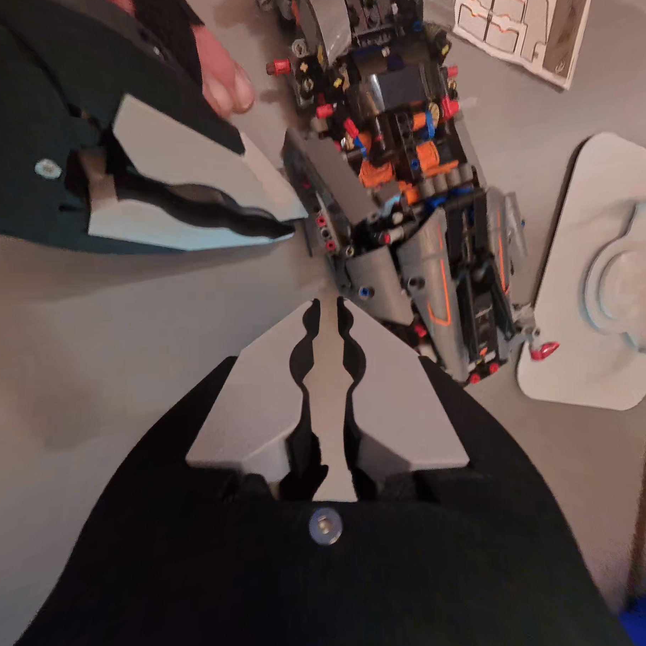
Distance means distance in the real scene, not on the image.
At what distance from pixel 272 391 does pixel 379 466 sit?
0.113 feet

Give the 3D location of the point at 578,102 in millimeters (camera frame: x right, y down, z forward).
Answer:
(201, -172, 222)

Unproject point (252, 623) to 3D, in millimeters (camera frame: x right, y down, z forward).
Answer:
(-10, 42, 39)

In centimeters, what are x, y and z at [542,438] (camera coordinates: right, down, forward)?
(20.9, 11.0, 26.3)

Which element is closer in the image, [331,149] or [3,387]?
[331,149]

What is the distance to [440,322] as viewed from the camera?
0.536 feet

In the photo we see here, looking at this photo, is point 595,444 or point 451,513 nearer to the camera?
point 451,513

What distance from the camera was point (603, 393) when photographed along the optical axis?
267 millimetres

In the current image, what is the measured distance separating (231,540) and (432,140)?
8.74 inches

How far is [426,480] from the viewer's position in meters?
0.060

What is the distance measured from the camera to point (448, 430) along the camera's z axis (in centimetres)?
6.9

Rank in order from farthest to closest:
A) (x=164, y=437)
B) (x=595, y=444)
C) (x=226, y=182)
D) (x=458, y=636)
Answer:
(x=595, y=444) → (x=226, y=182) → (x=164, y=437) → (x=458, y=636)

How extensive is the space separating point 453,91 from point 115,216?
0.198 metres

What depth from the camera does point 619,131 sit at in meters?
0.233

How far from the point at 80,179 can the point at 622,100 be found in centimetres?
37.9

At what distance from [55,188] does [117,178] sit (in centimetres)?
2.3

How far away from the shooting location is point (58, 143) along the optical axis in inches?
3.54

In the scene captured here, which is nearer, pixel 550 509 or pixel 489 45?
pixel 550 509

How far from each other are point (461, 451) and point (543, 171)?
0.260 meters

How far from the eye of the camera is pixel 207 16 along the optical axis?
16.2cm

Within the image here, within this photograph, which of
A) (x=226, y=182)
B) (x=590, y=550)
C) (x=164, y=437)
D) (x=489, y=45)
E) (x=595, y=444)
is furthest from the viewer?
(x=590, y=550)

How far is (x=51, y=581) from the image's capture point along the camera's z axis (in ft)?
0.607

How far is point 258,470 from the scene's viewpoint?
0.064 m
